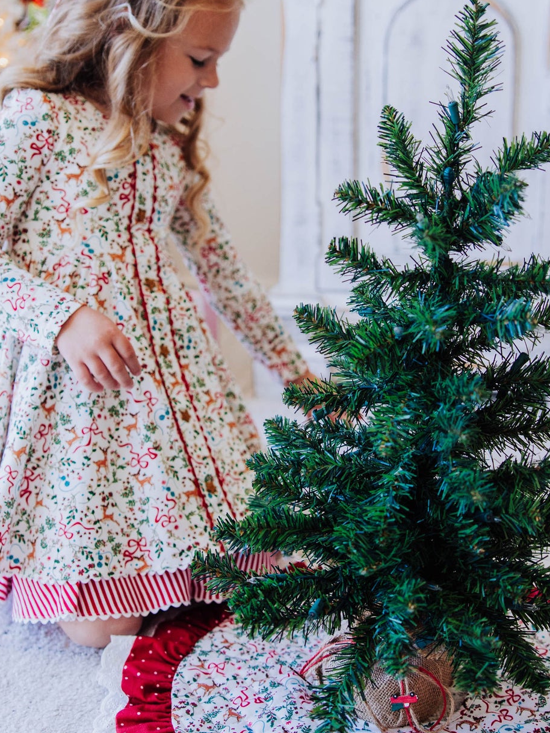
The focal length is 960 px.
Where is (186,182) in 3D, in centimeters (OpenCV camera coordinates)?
(-11, -24, 123)

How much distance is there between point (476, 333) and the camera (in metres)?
0.77

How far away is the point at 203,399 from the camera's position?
1.15 m

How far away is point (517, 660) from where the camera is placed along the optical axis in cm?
77

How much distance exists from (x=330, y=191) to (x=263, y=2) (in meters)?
0.55

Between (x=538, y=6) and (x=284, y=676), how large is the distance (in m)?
1.23

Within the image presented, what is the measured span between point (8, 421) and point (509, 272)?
59 centimetres

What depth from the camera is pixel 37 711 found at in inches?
36.1

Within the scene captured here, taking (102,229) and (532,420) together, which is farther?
(102,229)

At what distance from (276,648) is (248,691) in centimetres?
8

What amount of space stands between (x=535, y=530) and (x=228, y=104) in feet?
5.25

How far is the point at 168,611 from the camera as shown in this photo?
1.08m

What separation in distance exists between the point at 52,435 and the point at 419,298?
483mm

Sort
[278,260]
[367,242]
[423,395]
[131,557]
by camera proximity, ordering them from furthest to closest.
[278,260] → [367,242] → [131,557] → [423,395]

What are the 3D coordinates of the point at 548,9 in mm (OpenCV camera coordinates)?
(465, -607, 1628)

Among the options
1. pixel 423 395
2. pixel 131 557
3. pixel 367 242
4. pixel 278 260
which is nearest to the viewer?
pixel 423 395

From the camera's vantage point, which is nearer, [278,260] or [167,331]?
[167,331]

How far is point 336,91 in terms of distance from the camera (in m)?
1.72

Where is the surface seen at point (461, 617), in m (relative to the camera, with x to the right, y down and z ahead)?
(0.15, 0.20, 0.75)

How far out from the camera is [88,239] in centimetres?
108

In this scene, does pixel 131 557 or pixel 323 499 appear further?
pixel 131 557

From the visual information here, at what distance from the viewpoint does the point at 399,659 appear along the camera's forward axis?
729mm

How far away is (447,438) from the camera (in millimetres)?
723
